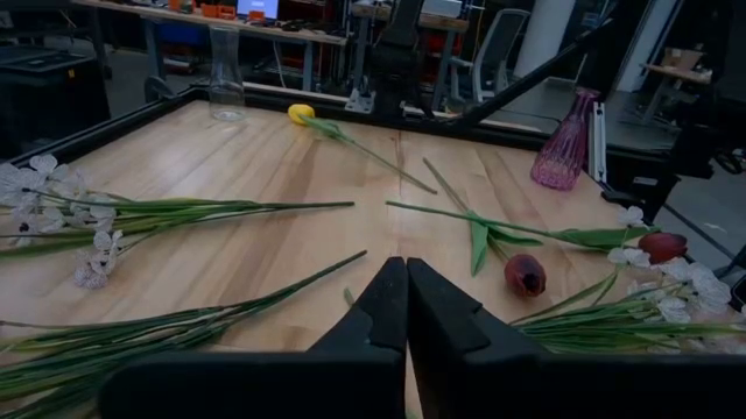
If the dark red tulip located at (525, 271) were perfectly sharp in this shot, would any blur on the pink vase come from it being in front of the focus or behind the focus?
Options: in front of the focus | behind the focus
behind the focus

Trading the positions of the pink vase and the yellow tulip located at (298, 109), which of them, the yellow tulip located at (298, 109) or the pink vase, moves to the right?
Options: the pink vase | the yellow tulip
the yellow tulip

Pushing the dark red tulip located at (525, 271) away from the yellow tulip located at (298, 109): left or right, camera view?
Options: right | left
right

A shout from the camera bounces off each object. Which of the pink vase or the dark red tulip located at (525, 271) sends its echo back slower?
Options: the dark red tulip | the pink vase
the pink vase

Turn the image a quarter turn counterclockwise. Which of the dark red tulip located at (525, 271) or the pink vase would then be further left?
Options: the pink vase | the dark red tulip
the pink vase

